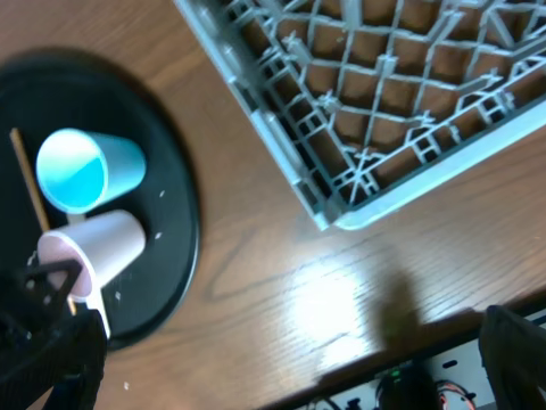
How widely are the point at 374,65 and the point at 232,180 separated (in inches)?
7.48

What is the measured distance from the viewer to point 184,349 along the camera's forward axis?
47.0cm

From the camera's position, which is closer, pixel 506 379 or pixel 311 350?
pixel 506 379

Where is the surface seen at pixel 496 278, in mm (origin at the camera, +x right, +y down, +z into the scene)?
(231, 76, 367)

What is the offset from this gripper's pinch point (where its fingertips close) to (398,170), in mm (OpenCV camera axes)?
(120, -69, 264)

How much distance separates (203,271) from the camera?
44.4cm

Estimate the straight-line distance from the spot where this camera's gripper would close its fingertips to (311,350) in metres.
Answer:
0.364

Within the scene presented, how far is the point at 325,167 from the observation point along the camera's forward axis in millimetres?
376

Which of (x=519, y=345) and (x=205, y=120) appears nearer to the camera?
(x=519, y=345)

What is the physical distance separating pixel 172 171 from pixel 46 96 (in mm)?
181

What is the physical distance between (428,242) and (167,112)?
1.038 feet

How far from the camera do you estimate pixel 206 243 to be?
436 millimetres

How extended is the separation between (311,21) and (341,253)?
237mm

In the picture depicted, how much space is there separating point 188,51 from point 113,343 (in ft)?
1.216

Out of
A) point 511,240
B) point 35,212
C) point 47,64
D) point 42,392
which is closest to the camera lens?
point 42,392

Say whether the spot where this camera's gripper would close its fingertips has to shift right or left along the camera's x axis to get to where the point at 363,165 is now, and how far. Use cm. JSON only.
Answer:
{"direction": "right", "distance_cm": 8.5}

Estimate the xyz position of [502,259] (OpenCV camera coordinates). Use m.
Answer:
(0.234, 0.055, 0.362)

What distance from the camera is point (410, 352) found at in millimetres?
403

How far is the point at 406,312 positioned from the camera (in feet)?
1.298

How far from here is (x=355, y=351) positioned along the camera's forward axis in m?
0.418

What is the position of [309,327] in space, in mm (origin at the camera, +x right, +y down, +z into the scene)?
(43, 141, 425)

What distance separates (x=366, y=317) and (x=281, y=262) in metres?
0.113

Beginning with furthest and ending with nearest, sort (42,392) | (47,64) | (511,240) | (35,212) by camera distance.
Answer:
(35,212) → (47,64) → (511,240) → (42,392)

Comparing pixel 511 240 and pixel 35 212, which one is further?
pixel 35 212

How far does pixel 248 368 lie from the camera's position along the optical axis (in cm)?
45.4

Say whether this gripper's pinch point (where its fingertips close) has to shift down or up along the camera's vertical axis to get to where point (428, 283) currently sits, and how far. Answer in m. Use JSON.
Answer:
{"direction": "down", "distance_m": 0.049}

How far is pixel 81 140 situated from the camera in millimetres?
364
